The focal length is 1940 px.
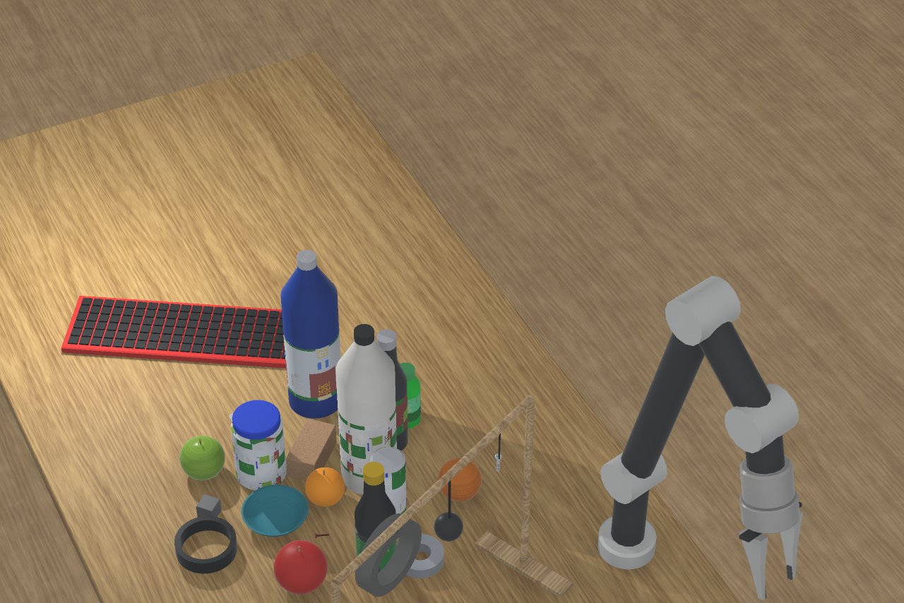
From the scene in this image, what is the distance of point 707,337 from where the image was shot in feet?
8.135

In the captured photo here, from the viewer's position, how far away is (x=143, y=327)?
10.682 feet

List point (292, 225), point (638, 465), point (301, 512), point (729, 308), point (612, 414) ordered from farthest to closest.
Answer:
point (612, 414) > point (292, 225) > point (301, 512) > point (638, 465) > point (729, 308)

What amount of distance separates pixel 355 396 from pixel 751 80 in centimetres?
252.6

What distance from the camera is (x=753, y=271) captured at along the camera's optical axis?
178.89 inches

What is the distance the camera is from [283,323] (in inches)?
118.86

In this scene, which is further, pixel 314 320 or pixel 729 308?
pixel 314 320

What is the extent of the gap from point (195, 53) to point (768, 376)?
1.846m

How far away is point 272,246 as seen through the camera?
343.3 centimetres

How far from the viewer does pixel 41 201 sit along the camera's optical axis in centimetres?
352.2

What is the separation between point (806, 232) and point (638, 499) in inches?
77.69

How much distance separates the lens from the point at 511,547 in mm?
2914

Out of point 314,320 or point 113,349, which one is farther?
point 113,349

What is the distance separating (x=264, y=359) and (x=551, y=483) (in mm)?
534

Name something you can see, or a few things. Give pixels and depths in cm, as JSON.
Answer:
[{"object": "keyboard", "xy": [176, 332], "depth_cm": 324.7}]

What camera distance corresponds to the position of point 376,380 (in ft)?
9.342

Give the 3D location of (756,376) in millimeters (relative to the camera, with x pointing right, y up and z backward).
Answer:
(395, -97, -2509)

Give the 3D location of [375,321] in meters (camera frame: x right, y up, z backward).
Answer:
(-0.130, -0.034, -3.292)
